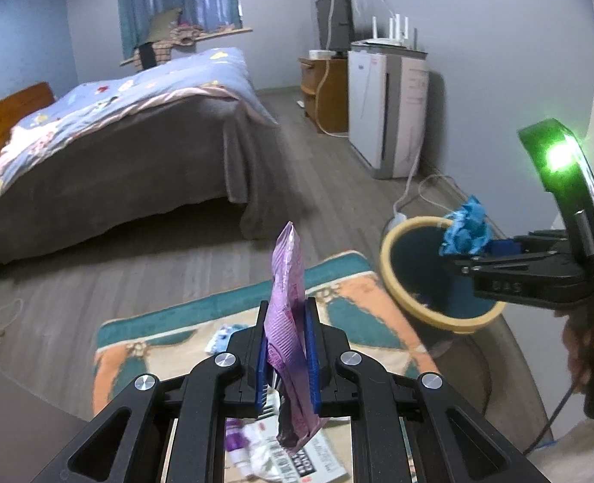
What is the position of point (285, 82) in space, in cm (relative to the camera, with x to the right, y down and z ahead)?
(-12.5, -187.2, 271.3)

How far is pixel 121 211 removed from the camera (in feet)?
2.517

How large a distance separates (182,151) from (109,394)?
2.133 feet

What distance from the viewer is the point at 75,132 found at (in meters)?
0.599

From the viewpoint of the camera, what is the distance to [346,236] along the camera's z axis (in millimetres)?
852

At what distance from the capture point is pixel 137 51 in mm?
2022

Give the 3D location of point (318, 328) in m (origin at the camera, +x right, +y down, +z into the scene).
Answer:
(0.008, 0.031, 0.091)

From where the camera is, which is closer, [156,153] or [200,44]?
[156,153]

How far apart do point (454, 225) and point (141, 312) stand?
2.550 feet

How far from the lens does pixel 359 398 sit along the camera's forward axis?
61 millimetres

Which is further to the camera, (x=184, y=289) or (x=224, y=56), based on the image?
(x=224, y=56)

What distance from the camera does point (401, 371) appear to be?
0.298 meters

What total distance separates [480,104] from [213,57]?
59.82 inches

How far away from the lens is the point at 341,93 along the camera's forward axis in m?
1.391

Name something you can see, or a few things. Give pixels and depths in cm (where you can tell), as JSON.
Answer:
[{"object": "bin", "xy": [391, 270]}, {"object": "patterned mat", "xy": [151, 346], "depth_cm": 34.4}, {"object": "purple foil wrapper", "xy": [287, 261]}]

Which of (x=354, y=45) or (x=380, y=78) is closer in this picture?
(x=380, y=78)

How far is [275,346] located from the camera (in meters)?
0.087

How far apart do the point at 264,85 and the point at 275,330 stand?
3.224 meters
